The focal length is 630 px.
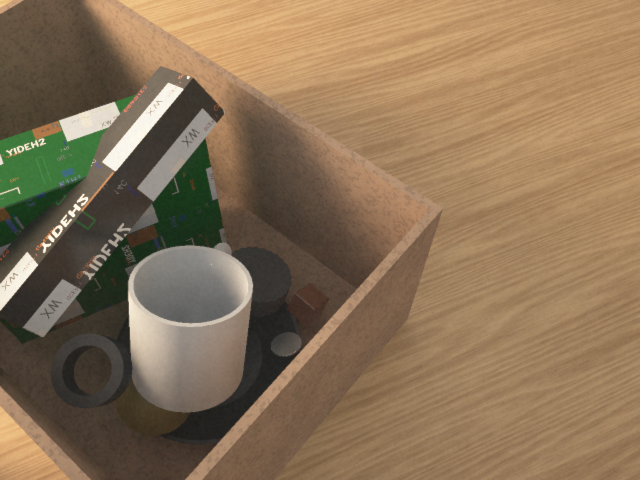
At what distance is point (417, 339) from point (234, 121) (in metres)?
0.24

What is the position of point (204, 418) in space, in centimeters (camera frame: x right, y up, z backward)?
(-9.0, -13.9, -49.1)

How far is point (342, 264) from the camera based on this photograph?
54.9 cm

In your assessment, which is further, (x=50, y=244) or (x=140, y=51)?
(x=140, y=51)

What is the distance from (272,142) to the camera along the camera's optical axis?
485 mm

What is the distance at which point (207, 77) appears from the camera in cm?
48.4

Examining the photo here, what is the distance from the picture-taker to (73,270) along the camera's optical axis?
1.333 ft

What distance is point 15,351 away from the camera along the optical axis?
1.728 ft

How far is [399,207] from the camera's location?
1.407 ft

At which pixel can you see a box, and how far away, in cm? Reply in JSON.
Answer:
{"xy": [104, 199], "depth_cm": 40.2}

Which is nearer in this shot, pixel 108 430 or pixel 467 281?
pixel 108 430

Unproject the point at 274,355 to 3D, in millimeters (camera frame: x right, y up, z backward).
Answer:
(-37, -95, -519)

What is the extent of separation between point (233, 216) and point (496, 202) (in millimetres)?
257

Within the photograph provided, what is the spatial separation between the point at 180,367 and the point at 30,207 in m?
0.14

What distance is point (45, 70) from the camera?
1.851ft

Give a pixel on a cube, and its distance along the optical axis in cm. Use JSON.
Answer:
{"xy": [307, 304], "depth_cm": 51.0}

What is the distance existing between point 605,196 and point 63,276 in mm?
505

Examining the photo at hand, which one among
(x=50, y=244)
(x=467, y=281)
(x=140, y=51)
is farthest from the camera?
(x=467, y=281)

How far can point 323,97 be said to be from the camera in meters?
0.69
